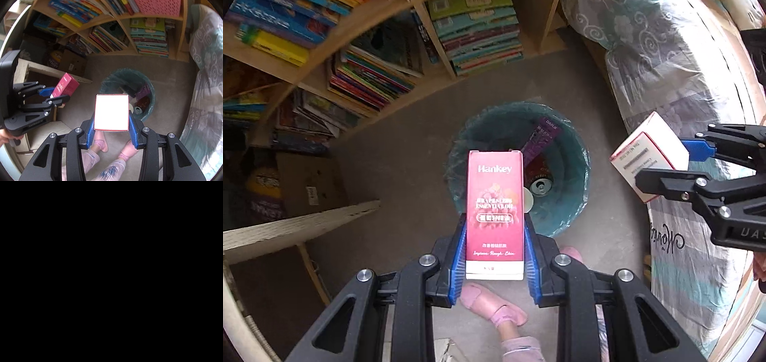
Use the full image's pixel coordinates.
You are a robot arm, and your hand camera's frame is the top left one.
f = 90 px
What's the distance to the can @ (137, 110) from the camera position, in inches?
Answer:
17 inches
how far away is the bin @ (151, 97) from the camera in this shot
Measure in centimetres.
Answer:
30 centimetres
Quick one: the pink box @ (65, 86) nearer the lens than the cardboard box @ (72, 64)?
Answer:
Yes
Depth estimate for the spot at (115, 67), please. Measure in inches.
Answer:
27 inches
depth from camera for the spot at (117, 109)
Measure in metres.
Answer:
0.10 metres
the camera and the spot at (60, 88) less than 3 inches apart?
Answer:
No
